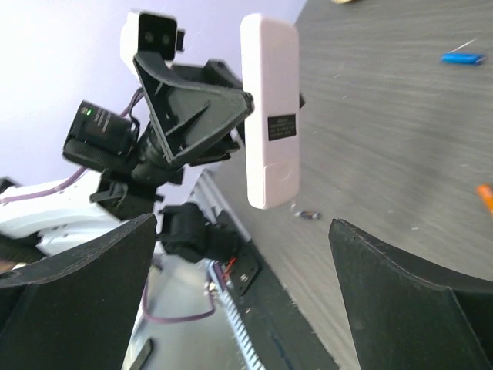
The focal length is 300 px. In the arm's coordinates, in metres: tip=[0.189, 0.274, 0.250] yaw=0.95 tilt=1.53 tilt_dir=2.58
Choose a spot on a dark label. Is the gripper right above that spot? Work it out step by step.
Dark label: at (281, 126)
Spot straight below the gripper: (455, 299)
Offset right in the picture ≈ 0.000 m
Offset up in the picture ≈ 0.088 m
Picture right, in the arm's axes = (cos(yaw), sin(yaw)) = (cos(0.95), sin(0.95)) = (0.582, 0.813)
Picture up, in the arm's axes = (-sin(yaw), cos(yaw)) = (-0.813, 0.582)
Move = offset right × picture right + offset up × picture up = 0.000 × (0.582, 0.813) + 0.088 × (-0.813, 0.582) = (-0.072, 0.051) m
Target = tip + move = (0.189, 0.274) + (-0.072, 0.051) = (0.117, 0.325) m
Distance to move = √((-0.072)² + 0.051²) = 0.088 m
Lined up (within 0.02 m)? 0.088 ≥ 0.02, so no
